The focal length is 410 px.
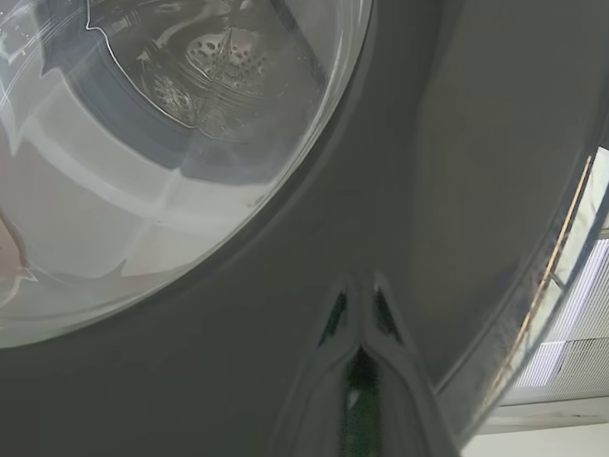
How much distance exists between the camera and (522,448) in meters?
2.165

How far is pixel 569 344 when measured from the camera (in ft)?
6.583

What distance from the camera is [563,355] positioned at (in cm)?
207.7

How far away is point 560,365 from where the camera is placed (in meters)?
2.134
